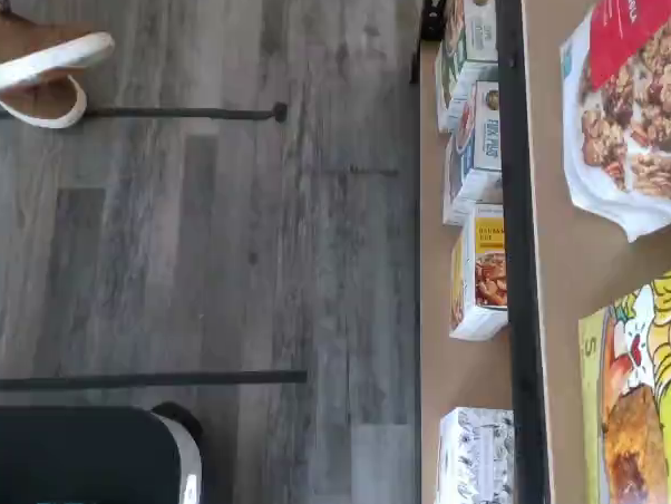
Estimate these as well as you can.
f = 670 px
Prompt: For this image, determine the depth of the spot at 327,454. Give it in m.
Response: 1.008

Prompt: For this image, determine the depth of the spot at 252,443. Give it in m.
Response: 1.018

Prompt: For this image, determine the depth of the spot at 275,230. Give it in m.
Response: 1.114

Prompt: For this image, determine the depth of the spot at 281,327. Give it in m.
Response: 1.066

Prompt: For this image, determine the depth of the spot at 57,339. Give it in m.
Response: 1.079

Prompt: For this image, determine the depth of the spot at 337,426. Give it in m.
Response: 1.019

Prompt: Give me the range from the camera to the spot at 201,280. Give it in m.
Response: 1.093

